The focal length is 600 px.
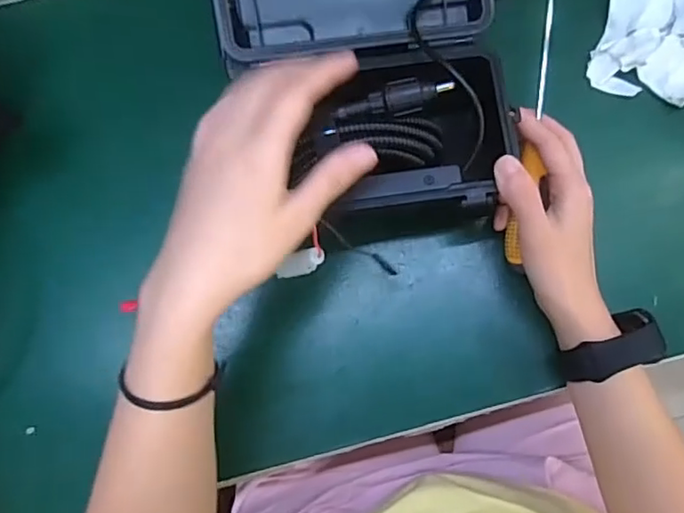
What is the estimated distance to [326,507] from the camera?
1.776ft

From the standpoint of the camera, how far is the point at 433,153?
38.4 cm

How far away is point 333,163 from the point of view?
336mm

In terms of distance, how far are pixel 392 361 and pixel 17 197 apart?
0.308 metres

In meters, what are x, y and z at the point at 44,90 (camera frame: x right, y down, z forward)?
(-0.216, -0.123, 0.483)

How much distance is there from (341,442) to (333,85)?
0.801 feet

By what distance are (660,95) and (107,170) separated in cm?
44.2

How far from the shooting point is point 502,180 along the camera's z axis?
1.183 feet

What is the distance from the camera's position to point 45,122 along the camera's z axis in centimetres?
48.9

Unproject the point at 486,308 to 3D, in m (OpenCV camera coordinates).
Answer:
(0.112, 0.040, 0.442)

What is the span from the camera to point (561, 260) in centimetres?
37.3

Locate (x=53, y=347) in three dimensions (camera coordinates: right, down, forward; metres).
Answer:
(-0.220, 0.072, 0.500)

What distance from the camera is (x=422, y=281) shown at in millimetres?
448

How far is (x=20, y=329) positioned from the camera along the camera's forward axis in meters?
0.488

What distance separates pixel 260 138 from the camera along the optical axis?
32.3cm

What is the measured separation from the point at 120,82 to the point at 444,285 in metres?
0.301
